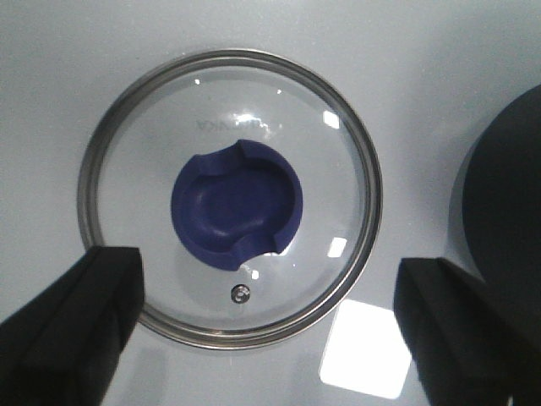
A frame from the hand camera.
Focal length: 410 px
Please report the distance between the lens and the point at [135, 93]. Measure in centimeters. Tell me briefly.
Depth: 22.9 cm.
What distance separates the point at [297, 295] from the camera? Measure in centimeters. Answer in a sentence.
That's 24.8 cm.
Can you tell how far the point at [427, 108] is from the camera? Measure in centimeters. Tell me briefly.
Roughly 25.3 cm.
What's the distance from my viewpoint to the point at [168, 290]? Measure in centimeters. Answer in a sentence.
It's roughly 24.1 cm from the lens.
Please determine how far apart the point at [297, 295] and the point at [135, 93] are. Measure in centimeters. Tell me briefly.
Around 14.8 cm, point to point.
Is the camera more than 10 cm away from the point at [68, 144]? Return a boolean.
True
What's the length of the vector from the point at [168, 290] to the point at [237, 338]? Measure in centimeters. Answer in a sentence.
I get 4.8 cm.
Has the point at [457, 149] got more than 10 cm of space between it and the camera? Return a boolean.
True
